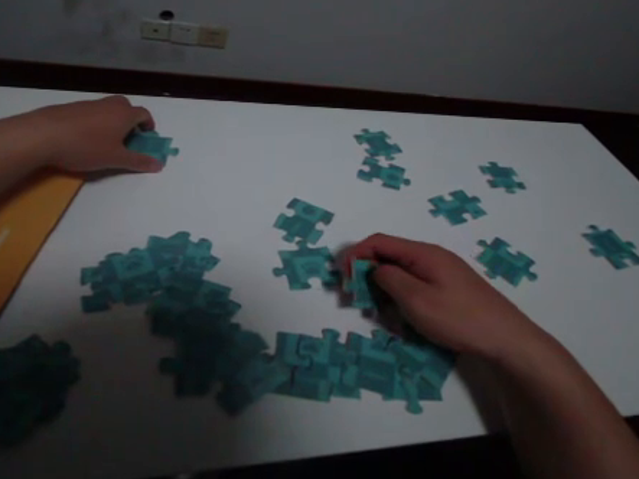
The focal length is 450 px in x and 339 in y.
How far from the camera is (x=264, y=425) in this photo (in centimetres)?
35.9

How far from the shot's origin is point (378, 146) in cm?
53.6

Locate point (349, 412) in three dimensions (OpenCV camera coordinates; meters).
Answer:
(0.019, 0.154, 0.377)

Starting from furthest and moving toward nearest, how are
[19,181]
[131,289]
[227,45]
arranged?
1. [227,45]
2. [131,289]
3. [19,181]

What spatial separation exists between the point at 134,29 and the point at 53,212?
109.8cm

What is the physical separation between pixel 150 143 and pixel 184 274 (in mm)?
191

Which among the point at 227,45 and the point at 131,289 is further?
the point at 227,45

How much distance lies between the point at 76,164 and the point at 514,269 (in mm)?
431

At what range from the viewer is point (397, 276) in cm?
35.8

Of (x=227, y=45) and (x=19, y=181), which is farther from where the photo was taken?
(x=227, y=45)

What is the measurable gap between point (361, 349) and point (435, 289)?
0.10m

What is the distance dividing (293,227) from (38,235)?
0.22 metres

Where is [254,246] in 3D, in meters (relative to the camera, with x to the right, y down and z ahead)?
(-0.060, 0.006, 0.422)

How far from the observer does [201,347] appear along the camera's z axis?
36.3 cm

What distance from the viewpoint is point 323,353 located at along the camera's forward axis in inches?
15.28

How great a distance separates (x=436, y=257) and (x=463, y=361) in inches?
4.65

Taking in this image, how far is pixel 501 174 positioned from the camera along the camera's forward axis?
0.57m

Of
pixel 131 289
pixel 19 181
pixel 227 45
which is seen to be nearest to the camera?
pixel 19 181

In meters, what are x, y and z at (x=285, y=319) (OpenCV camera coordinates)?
(-0.029, 0.079, 0.393)

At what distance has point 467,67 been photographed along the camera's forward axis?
1609 mm

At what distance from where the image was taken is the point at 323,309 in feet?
1.34

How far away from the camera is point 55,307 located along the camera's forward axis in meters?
0.35
